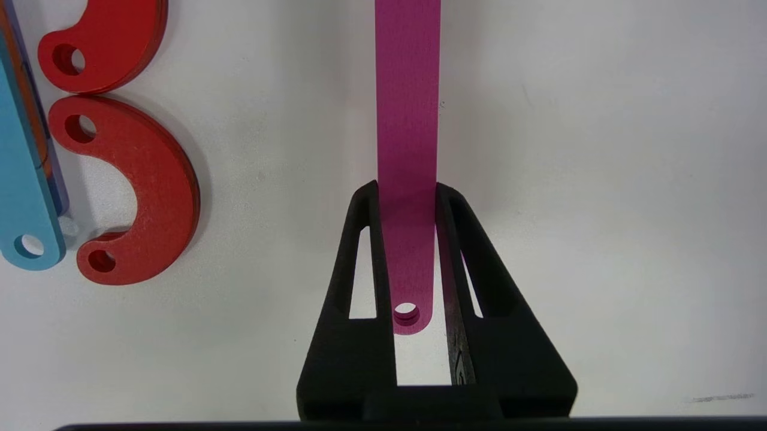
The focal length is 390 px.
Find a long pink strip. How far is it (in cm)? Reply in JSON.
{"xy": [407, 120], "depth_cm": 11.1}
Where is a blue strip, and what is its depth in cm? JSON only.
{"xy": [24, 179], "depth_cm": 13.2}
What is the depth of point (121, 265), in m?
0.149
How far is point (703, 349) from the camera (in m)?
0.191
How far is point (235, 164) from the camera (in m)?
0.147
